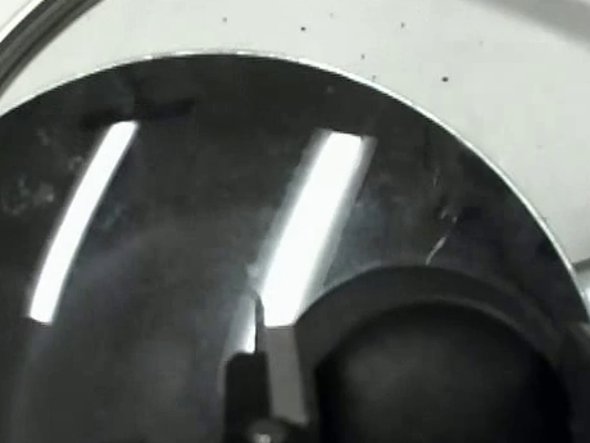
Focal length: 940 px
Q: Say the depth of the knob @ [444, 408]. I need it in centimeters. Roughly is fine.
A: Roughly 16 cm.
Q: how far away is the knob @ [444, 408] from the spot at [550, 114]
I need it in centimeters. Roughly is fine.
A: Roughly 27 cm.
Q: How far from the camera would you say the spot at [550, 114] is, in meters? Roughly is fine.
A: Roughly 0.41 m.
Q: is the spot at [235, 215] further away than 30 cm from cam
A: No.
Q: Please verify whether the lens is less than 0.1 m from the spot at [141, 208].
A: No.
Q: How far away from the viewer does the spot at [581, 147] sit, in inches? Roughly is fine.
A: Roughly 16 in.
